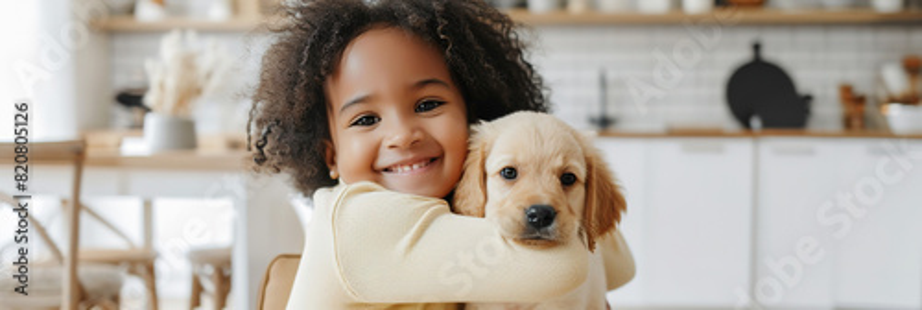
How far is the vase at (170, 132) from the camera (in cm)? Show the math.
Opposite edges: (143, 132), (196, 132)
Physical size ≈ 18.5 cm
Size in the image = 196 - 143 = 53 px
Focal length ≈ 760 px
Depth = focal length × physical size / size in the image = 760 × 18.5 / 53 = 265.3 cm
